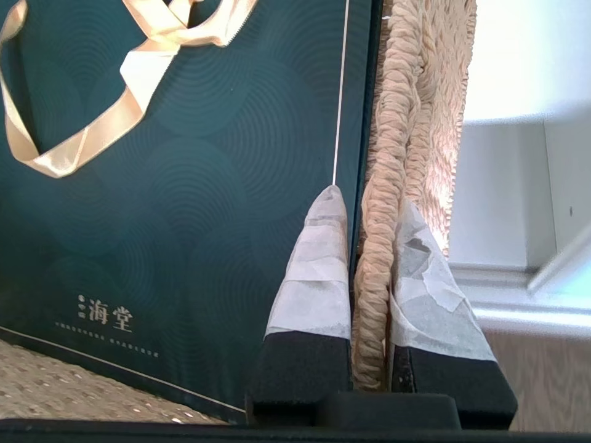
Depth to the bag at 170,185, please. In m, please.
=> 0.194
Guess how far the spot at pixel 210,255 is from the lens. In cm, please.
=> 18.6
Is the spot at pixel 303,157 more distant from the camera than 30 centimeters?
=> No
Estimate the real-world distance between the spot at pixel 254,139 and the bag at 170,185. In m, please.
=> 0.051
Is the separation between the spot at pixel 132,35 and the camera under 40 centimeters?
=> Yes
